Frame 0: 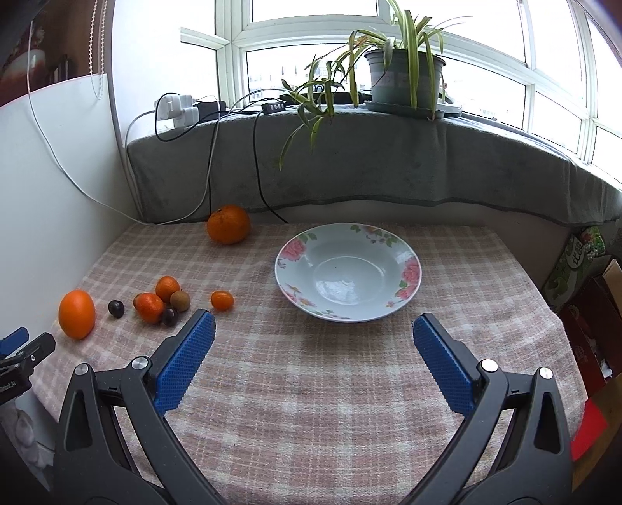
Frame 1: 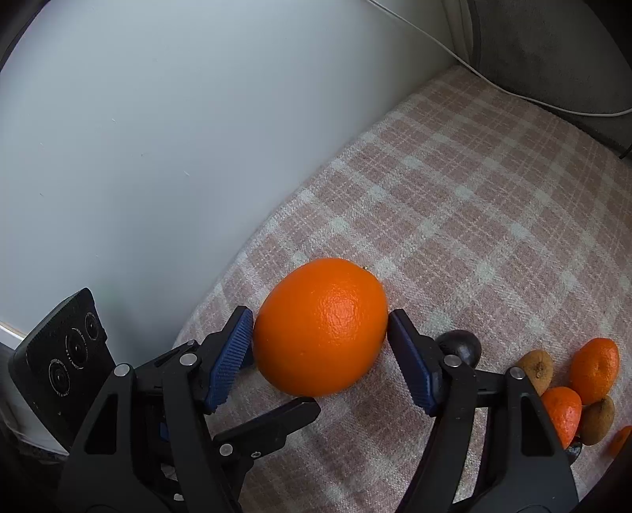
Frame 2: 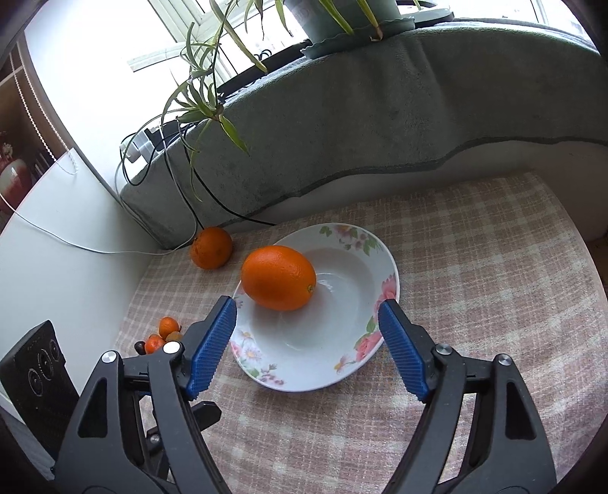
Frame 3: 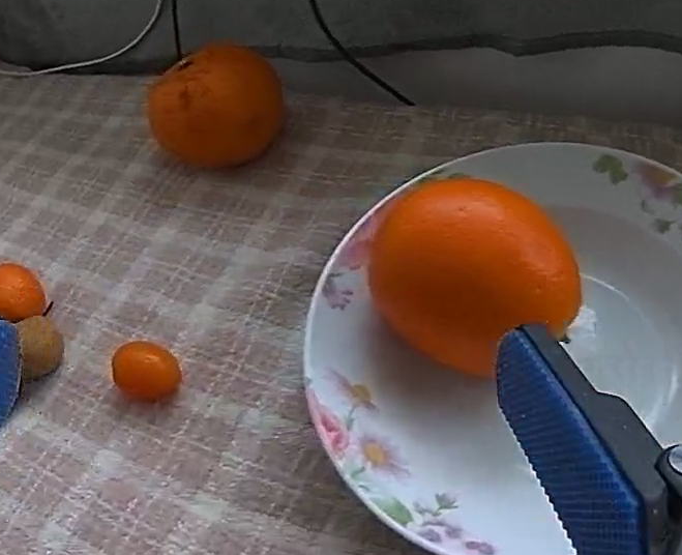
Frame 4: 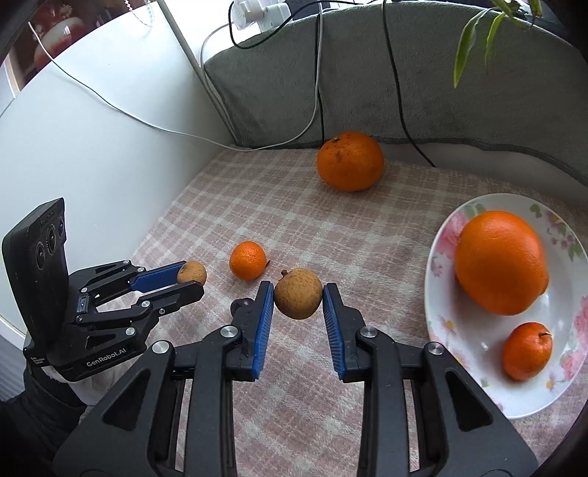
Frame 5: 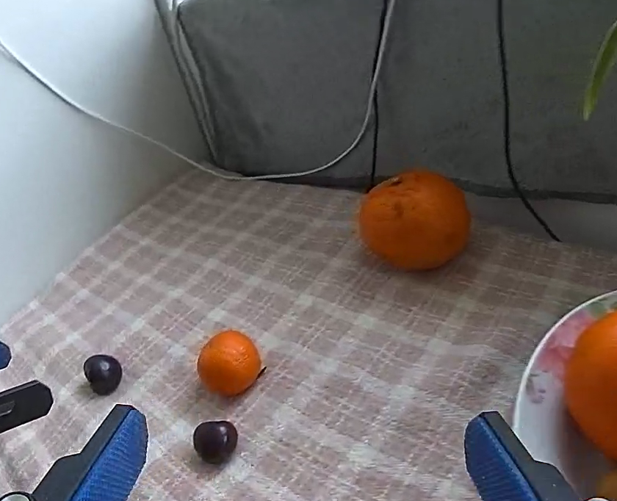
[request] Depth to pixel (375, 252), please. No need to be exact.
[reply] About 30 cm.
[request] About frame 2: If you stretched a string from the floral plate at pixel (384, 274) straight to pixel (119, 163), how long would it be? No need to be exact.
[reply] About 64 cm.
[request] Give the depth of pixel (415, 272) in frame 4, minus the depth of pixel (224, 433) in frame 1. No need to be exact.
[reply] 8 cm.
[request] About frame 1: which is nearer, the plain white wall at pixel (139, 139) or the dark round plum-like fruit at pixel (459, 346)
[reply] The dark round plum-like fruit.
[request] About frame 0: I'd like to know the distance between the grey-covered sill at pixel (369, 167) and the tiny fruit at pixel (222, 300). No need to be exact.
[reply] About 31 cm.
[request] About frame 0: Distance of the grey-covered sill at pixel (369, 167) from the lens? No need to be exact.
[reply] About 38 cm.
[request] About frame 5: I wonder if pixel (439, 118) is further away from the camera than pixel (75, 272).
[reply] No.
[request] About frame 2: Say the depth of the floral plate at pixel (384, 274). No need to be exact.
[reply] About 19 cm.
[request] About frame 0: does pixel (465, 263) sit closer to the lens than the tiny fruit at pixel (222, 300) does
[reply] No.
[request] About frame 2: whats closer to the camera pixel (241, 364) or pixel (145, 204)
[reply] Pixel (241, 364).
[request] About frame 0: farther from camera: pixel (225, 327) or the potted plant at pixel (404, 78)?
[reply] The potted plant at pixel (404, 78).
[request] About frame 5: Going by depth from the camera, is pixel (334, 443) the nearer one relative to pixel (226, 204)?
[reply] Yes.
